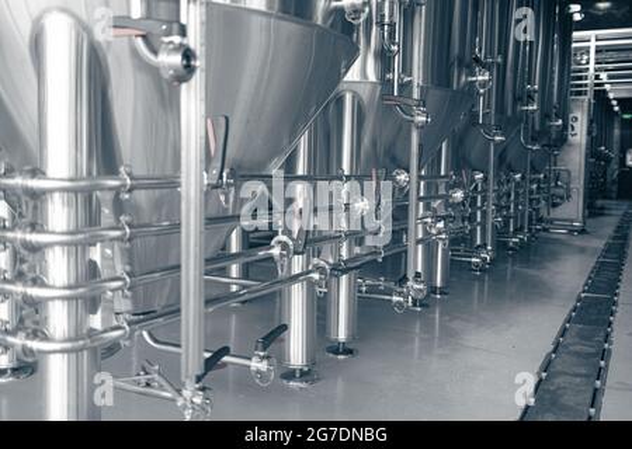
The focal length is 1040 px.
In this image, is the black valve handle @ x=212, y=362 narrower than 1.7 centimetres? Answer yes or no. no
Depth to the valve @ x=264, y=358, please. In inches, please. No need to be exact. Estimated at 132 inches.
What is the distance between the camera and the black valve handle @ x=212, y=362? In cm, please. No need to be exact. Estimated at 298 centimetres.
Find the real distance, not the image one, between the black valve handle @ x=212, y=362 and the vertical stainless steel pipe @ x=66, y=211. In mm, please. approx 617 millimetres
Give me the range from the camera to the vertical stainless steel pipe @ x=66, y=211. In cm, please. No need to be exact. It's about 273 centimetres away.
